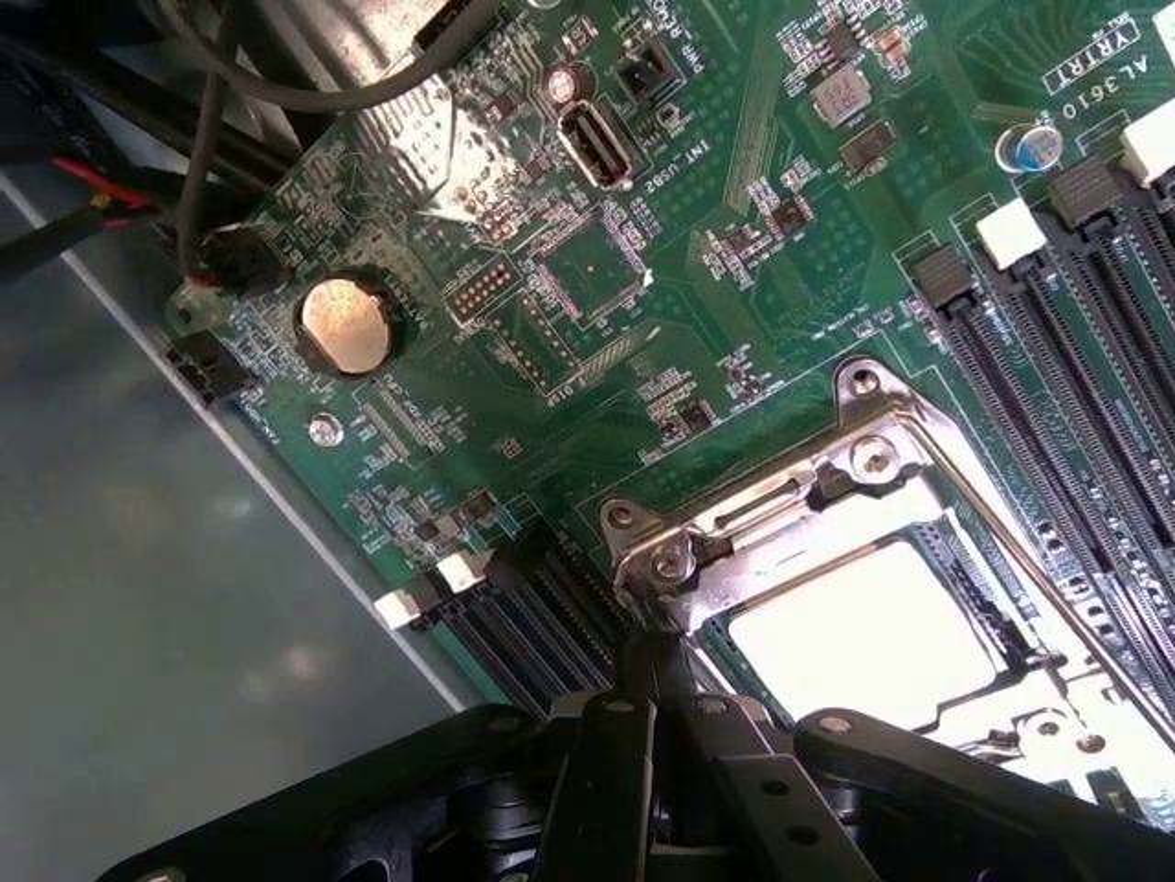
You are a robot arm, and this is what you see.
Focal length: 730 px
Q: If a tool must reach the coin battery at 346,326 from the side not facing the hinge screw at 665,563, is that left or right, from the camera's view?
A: left
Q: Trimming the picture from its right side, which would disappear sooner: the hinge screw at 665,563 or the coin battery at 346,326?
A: the hinge screw
